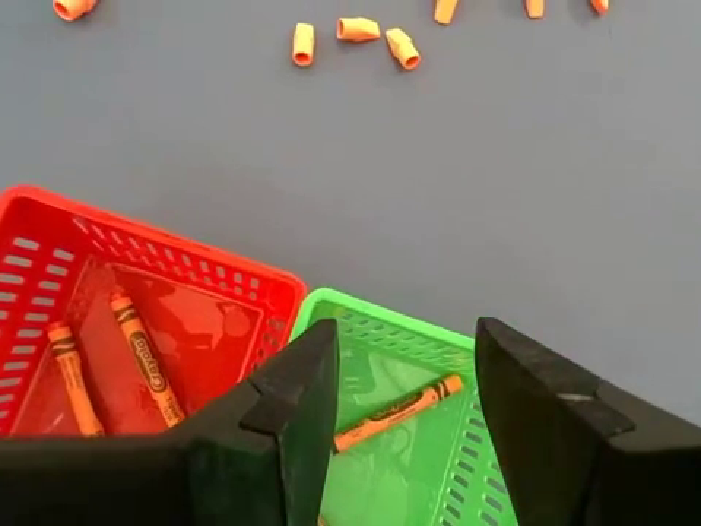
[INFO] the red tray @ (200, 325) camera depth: 8.9 inches.
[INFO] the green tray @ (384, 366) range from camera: 9.3 inches.
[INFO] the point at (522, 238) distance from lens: 10.2 inches.
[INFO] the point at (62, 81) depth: 9.1 inches.
